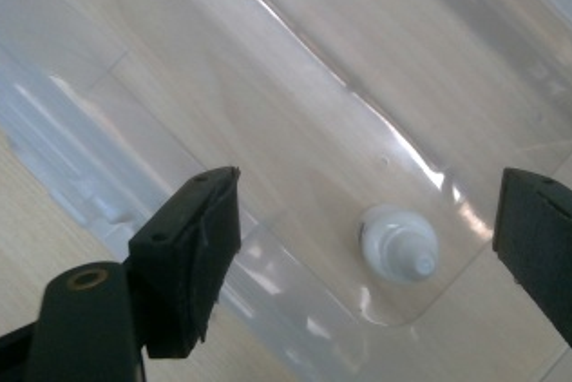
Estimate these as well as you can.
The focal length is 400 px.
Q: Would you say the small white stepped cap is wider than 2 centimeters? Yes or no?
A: Yes
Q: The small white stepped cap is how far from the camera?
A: The scene depth at the small white stepped cap is 19.5 centimeters.
